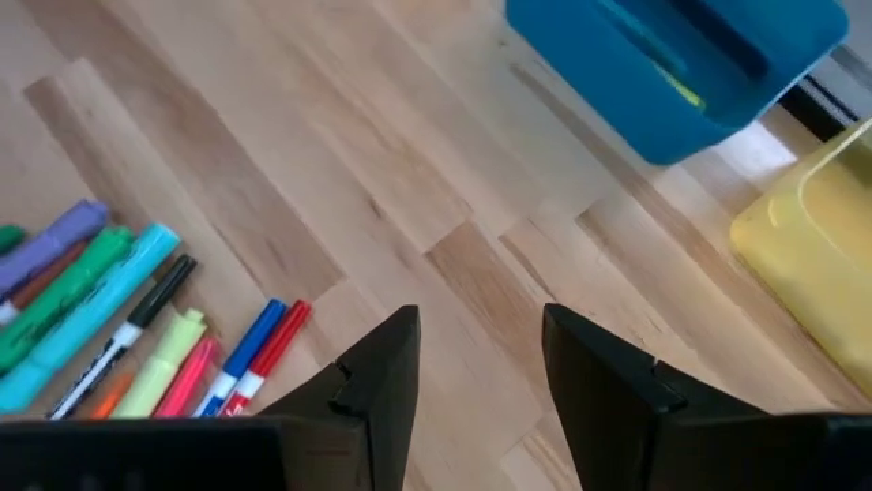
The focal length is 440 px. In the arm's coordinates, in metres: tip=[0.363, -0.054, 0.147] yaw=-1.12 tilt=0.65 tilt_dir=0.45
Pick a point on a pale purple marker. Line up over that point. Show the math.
Pale purple marker: at (79, 222)
Going straight down, the gripper lands at: (457, 354)
Offset right in the image ≈ -0.222 m
Offset up in the image ≈ 0.072 m
Image right, in the arm's axes = (cos(yaw), sin(yaw)) = (cos(-1.12), sin(-1.12)) = (0.436, -0.900)
Image up, in the arm's axes = (-sin(yaw), cos(yaw)) = (0.900, 0.436)
Move = offset right × image right + offset up × image up = -0.222 × (0.436, -0.900) + 0.072 × (0.900, 0.436) = (-0.032, 0.231) m
New position = tip + move = (0.363, -0.054) + (-0.032, 0.231) = (0.331, 0.177) m
Length of the move = √((-0.032)² + 0.231²) = 0.233 m
Lined up before moving (within 0.02 m)? 0.233 ≥ 0.02, so no
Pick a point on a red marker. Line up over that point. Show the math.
Red marker: at (267, 359)
Going straight down, the gripper lands at: (457, 354)
Offset right in the image ≈ -0.108 m
Offset up in the image ≈ -0.005 m
Image right, in the arm's axes = (cos(yaw), sin(yaw)) = (cos(-1.12), sin(-1.12)) = (0.436, -0.900)
Image up, in the arm's axes = (-sin(yaw), cos(yaw)) = (0.900, 0.436)
Move = offset right × image right + offset up × image up = -0.108 × (0.436, -0.900) + (-0.005) × (0.900, 0.436) = (-0.052, 0.095) m
New position = tip + move = (0.363, -0.054) + (-0.052, 0.095) = (0.311, 0.041) m
Length of the move = √((-0.052)² + 0.095²) = 0.108 m
Lined up before moving (within 0.02 m)? 0.108 ≥ 0.02, so no
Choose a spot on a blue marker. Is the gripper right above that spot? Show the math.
Blue marker: at (259, 333)
Going straight down, the gripper lands at: (457, 354)
Offset right in the image ≈ -0.113 m
Offset up in the image ≈ 0.010 m
Image right, in the arm's axes = (cos(yaw), sin(yaw)) = (cos(-1.12), sin(-1.12)) = (0.436, -0.900)
Image up, in the arm's axes = (-sin(yaw), cos(yaw)) = (0.900, 0.436)
Move = offset right × image right + offset up × image up = -0.113 × (0.436, -0.900) + 0.010 × (0.900, 0.436) = (-0.040, 0.106) m
New position = tip + move = (0.363, -0.054) + (-0.040, 0.106) = (0.323, 0.052) m
Length of the move = √((-0.040)² + 0.106²) = 0.113 m
Lined up (within 0.02 m)? 0.113 ≥ 0.02, so no
